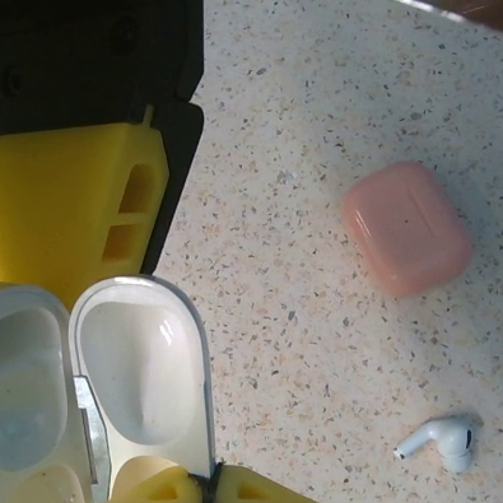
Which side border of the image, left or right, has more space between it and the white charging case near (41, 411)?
right
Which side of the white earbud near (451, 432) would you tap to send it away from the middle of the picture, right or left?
left
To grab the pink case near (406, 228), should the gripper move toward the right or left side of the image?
right
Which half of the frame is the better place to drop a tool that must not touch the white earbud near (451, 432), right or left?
left
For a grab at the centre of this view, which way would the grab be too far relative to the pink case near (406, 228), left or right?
left
